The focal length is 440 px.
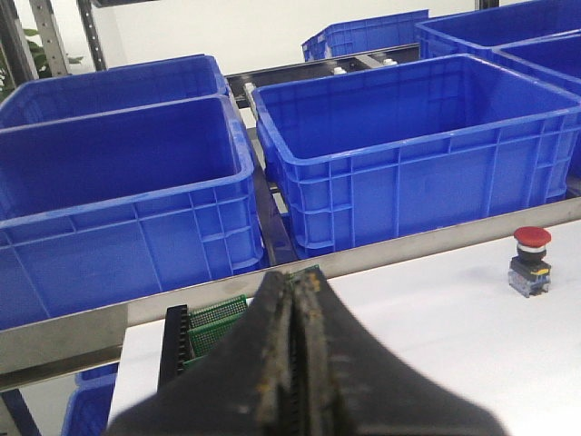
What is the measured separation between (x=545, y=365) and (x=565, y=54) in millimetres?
700

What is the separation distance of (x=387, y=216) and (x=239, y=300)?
10.12 inches

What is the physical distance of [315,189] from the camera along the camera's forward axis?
55.8cm

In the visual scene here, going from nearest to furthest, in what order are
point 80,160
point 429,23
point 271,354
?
point 271,354
point 80,160
point 429,23

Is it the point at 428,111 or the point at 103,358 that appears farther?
the point at 428,111

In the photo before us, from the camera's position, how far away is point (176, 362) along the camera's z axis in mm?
373

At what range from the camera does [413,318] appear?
51.9 cm

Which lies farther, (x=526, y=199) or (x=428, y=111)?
(x=428, y=111)

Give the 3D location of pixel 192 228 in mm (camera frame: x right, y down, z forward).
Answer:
(-121, 37, 543)

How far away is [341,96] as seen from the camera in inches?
32.46

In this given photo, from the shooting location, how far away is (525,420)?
0.38 metres

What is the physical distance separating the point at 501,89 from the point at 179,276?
60.5 cm

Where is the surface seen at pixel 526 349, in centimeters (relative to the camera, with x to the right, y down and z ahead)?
(23.9, 15.3, 45.5)

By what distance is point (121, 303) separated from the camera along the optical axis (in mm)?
567

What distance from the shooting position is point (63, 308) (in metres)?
0.57

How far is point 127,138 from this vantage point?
2.541ft

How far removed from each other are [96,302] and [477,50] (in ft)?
2.66

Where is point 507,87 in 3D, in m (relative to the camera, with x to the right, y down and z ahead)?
(0.359, -0.182, 0.743)

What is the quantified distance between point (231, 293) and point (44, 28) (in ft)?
4.03

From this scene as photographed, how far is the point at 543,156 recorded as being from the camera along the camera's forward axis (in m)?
0.61

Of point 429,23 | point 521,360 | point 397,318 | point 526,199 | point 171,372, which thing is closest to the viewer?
point 171,372

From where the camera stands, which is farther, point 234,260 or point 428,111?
point 428,111

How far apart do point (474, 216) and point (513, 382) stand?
275mm
